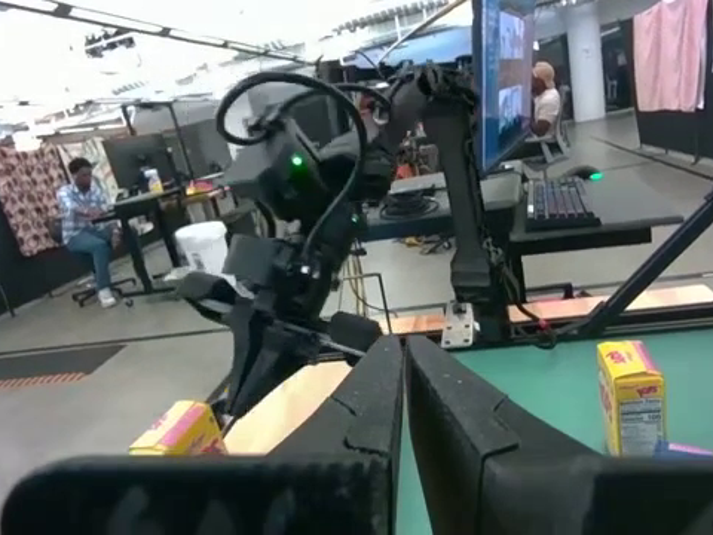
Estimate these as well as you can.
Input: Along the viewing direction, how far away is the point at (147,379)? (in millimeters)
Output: Approx. 2905 millimeters
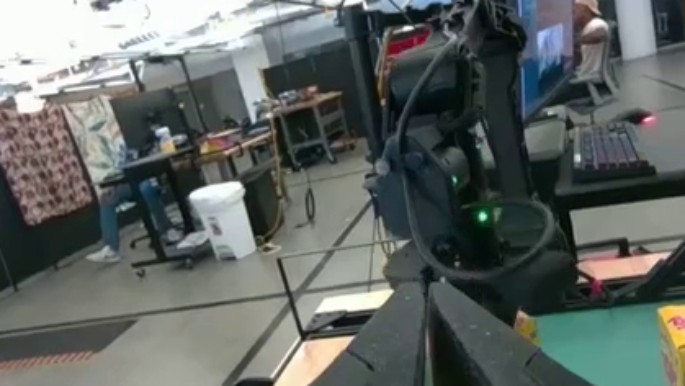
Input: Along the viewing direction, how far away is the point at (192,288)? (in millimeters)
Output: Approx. 3880 millimeters
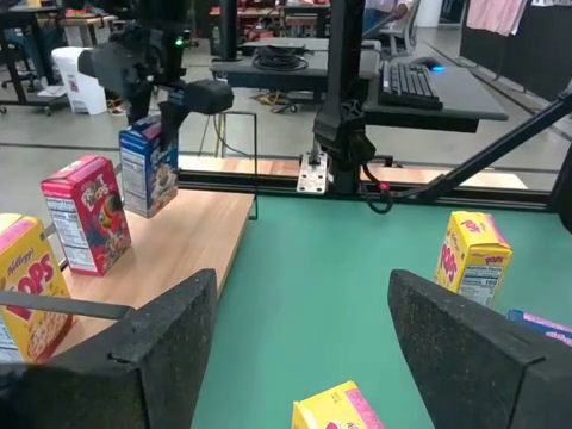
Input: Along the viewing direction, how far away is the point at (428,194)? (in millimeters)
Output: Approx. 672 millimeters
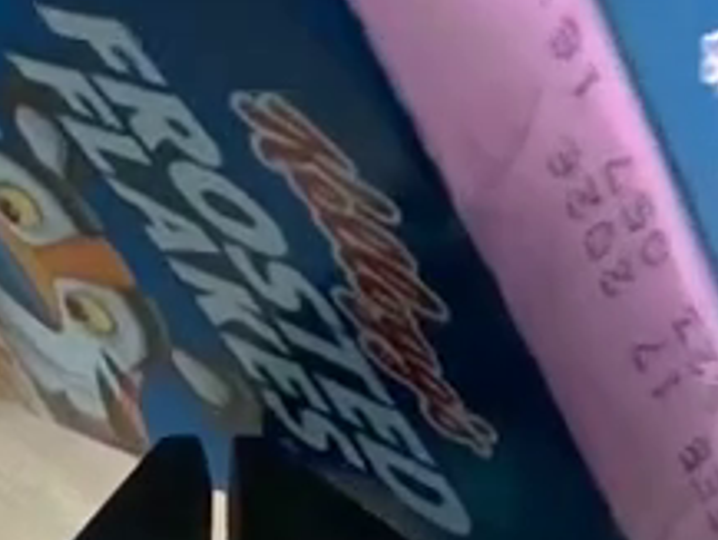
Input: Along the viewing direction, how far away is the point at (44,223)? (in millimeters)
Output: Approx. 108 millimeters
